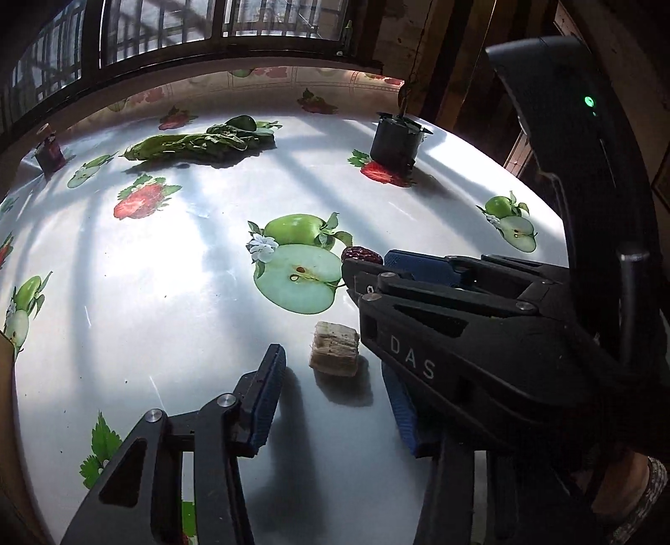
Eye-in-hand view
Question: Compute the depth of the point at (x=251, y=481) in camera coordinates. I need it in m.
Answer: 0.086 m from the camera.

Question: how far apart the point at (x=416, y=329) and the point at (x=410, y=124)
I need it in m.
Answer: Close to 0.300 m.

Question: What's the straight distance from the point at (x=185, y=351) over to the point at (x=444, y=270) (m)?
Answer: Around 0.146 m, point to point.

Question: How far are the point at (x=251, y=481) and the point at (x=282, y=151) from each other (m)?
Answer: Around 0.304 m, point to point.

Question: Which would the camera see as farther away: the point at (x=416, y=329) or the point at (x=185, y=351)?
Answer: My answer is the point at (x=185, y=351).

